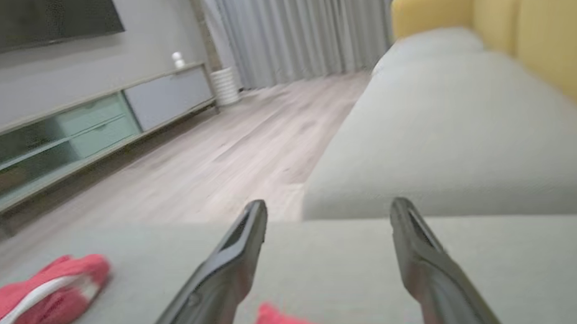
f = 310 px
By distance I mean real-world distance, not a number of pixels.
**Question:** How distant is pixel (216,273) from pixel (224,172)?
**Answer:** Estimated: 1.64 metres.

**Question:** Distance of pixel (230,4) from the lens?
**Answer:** Estimated at 3.72 metres.

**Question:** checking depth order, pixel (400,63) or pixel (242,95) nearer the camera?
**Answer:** It's pixel (400,63).

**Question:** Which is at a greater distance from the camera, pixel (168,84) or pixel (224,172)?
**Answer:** I'd go with pixel (168,84).

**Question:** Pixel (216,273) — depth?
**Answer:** I'd estimate 0.08 metres.

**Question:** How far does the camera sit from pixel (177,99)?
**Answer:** It's roughly 2.69 metres from the lens.

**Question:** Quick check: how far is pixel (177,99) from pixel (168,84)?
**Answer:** Just about 0.13 metres.

